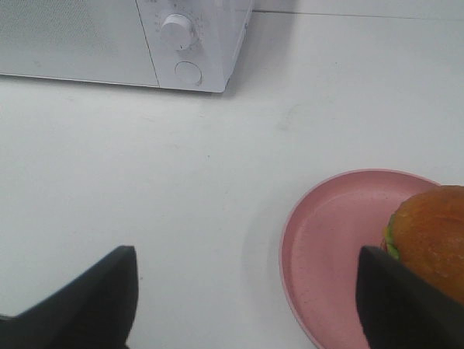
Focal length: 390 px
Scanning the image from right to left, would you reach the burger after or before the gripper?
Answer:
before
Which side of the burger is its far side from the gripper, right or left, as the camera sees it?
Answer:
right
After a pan to centre the round pink plate at <334, 249> that stops halfway, on which side of centre does the round pink plate at <334, 249> remain, left or right?
Answer:
right
